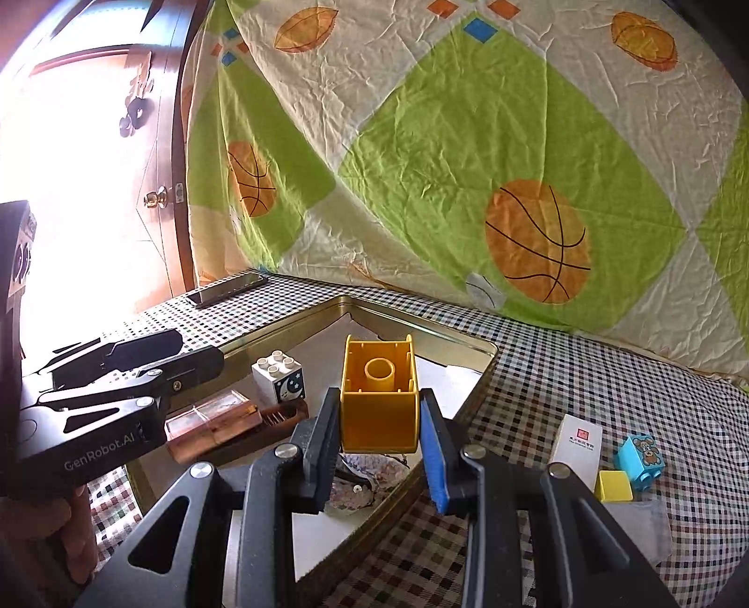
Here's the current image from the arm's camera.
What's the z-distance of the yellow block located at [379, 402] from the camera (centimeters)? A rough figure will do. 11 centimeters
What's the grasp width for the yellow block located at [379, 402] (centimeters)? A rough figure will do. 3 centimeters
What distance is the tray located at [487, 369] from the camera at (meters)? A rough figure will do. 0.21 meters
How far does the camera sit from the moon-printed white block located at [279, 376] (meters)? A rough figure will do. 0.21 meters
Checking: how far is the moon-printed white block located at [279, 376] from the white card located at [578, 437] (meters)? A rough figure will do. 0.24 meters
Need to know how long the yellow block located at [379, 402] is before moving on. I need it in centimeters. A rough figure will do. 5 centimeters
